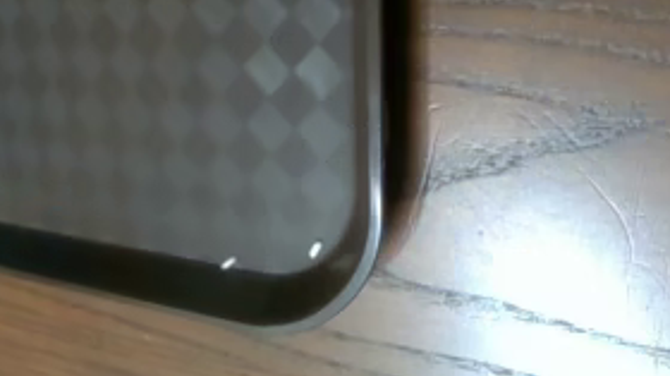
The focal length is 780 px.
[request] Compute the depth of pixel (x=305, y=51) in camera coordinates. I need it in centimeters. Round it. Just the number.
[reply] 23
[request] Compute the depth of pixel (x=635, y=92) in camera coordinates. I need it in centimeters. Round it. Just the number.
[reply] 19
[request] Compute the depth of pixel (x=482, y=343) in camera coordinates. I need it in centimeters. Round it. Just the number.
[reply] 23
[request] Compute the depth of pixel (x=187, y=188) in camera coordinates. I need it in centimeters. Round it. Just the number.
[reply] 26
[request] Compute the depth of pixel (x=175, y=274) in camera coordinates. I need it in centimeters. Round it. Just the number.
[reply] 27
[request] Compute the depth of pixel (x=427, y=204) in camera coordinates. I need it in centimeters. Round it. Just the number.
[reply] 23
